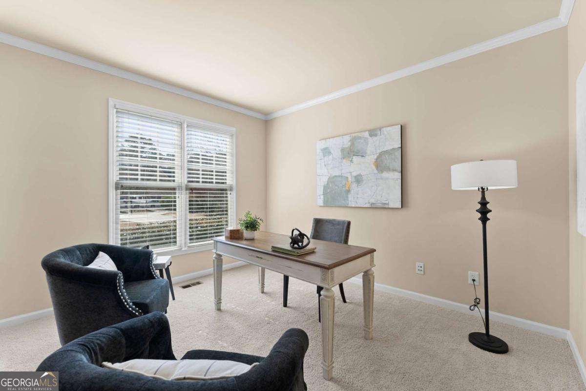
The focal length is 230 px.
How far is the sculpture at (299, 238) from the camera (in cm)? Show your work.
Edges: (296, 227), (296, 249)
Physical span ≈ 18.3 cm
Apparent span = 249 − 227 = 22 px
Distance = focal length × physical span / apparent span = 230 × 18.3 / 22 = 191.3 cm
